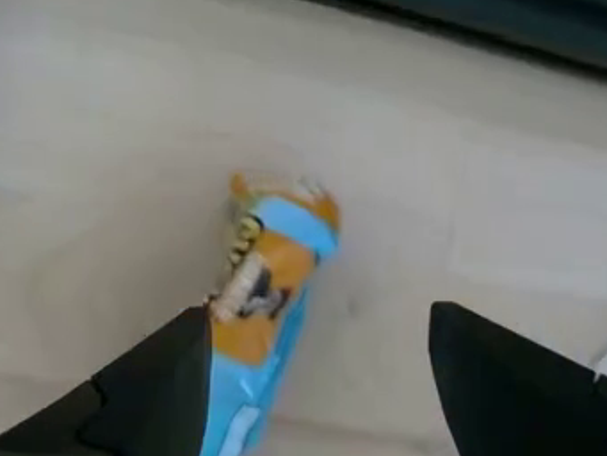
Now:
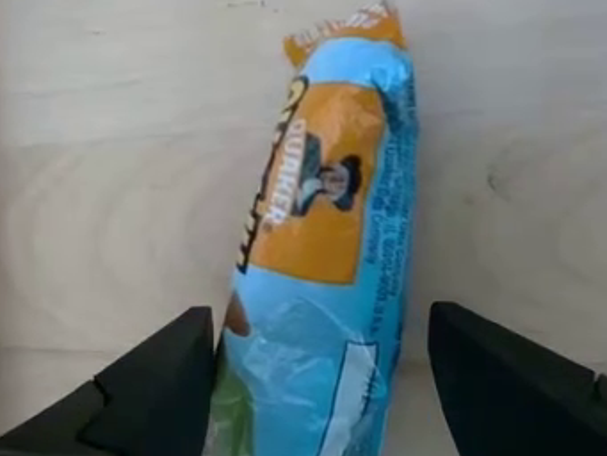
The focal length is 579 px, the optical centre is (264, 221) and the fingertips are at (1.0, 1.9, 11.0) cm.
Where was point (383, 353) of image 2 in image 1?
[262, 413]
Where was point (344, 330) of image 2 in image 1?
[249, 395]
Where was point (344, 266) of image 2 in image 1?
[260, 354]
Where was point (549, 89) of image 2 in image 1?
[393, 256]
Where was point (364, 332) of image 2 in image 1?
[257, 398]
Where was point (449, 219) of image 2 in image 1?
[316, 329]
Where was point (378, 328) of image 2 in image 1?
[263, 396]
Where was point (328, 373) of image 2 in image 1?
[225, 423]
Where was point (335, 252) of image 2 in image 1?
[257, 344]
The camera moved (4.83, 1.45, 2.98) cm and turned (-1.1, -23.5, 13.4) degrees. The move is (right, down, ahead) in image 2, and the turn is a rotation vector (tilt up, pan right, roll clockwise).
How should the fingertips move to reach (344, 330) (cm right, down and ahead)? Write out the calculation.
Match in image 1: (249, 395)
Lens distortion: small
With the camera's turn undone = (249, 395) rotated by (1.1, 23.5, -13.4) degrees = (540, 368)
Shift in x = 540 - 344 = 196 px
Pixels from centre = 540 - 264 = 276 px
Depth = (focal length * move right - pixels from centre * move ahead) / shift = (579 * 4.83 - 276 * 2.98) / 196 = (2796.57 - 822.48) / 196 = 1974.09 / 196 = 10.1 cm
Right of the camera = (x - centre x) * depth / focal length = (344 - 264) * 10.1 / 579 = 1.4 cm
Down from the camera = (y - centre y) * depth / focal length = (330 - 221) * 10.1 / 579 = 1.9 cm
From the fingertips = (right, down, depth) - fingertips = (1.4, 1.9, 10.1) - (1.0, 1.9, 11.0) = (0.4, 0.0, -0.9) cm
Between the fingers? yes
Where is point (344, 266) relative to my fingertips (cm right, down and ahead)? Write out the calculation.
Match in image 1: (260, 354)
Lens distortion: small
With the camera's turn undone = (260, 354) rotated by (1.1, 23.5, -13.4) degrees = (542, 322)
Shift in x = 542 - 344 = 198 px
Pixels from centre = 542 - 264 = 278 px
Depth = (focal length * move right - pixels from centre * move ahead) / shift = (579 * 4.83 - 278 * 2.98) / 198 = (2796.57 - 828.44) / 198 = 1968.13 / 198 = 9.9 cm
Right of the camera = (x - centre x) * depth / focal length = (344 - 264) * 9.9 / 579 = 1.4 cm
Down from the camera = (y - centre y) * depth / focal length = (266 - 221) * 9.9 / 579 = 0.8 cm
From the fingertips = (right, down, depth) - fingertips = (1.4, 0.8, 9.9) - (1.0, 1.9, 11.0) = (0.4, -1.1, -1.1) cm
Between the fingers? maybe
